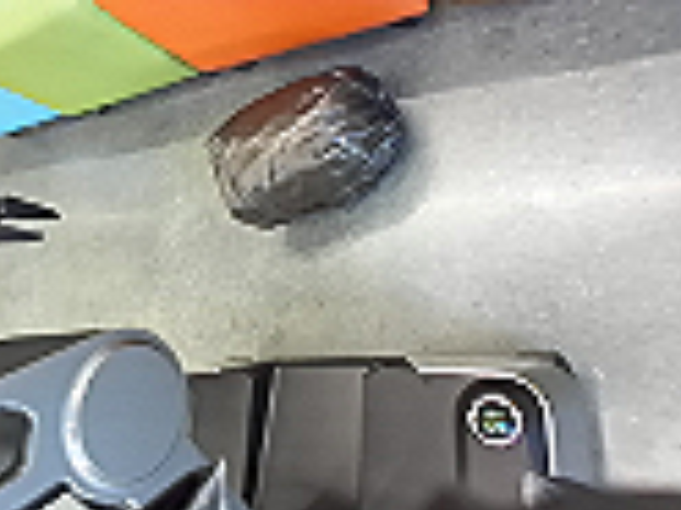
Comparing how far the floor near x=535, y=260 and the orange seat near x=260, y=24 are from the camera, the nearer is the floor.
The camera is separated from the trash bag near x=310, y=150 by 85 cm.
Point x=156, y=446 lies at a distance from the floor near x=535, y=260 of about 68 cm.
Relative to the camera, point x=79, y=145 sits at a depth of 162 cm.
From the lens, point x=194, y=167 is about 130 cm away.
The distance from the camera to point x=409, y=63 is 103 cm.
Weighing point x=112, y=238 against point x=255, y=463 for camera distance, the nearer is point x=255, y=463.
